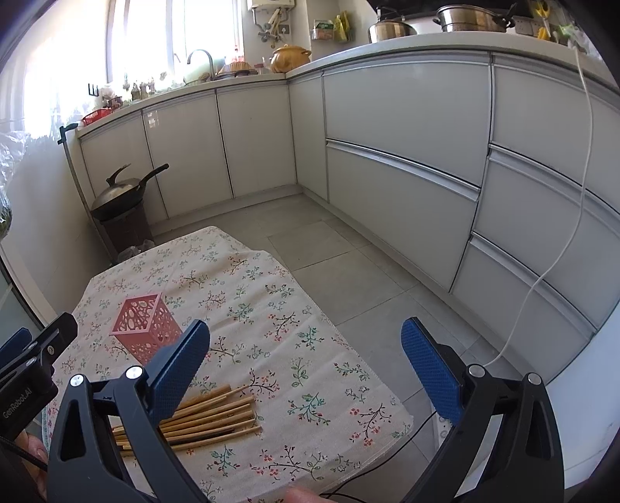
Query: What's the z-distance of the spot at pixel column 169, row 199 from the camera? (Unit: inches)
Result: Close to 45.4 inches.
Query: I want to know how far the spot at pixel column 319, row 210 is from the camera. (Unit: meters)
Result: Estimated at 1.311 meters.
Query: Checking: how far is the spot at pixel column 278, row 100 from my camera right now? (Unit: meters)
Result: The spot at pixel column 278, row 100 sits about 1.118 meters away.
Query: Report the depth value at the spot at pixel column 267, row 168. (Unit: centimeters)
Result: About 132.6 centimeters.
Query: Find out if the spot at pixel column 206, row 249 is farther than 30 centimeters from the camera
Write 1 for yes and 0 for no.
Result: 1
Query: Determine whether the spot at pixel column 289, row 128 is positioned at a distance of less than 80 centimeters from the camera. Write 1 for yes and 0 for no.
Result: 0
